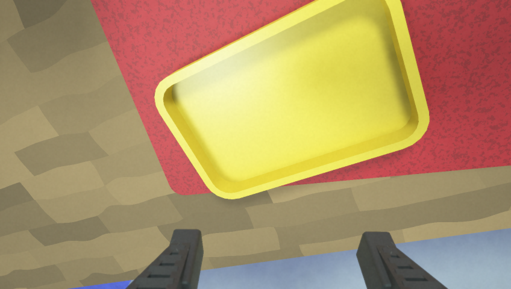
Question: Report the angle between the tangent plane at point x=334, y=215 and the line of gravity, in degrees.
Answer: 90 deg

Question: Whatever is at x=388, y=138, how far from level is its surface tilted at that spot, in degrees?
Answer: 90 deg

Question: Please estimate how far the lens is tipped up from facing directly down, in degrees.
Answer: 30 deg

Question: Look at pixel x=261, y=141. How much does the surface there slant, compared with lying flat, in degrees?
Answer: 0 deg

